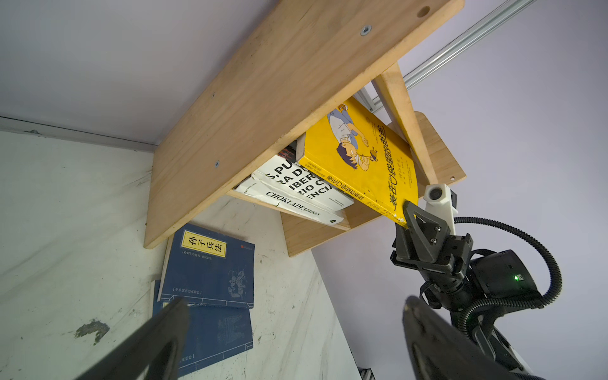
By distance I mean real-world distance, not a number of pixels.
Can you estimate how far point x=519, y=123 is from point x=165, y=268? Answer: 84.8 centimetres
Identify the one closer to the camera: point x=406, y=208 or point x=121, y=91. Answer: Point x=406, y=208 is closer.
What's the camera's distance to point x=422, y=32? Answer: 16.0 centimetres.
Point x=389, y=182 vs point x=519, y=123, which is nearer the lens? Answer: It's point x=389, y=182.
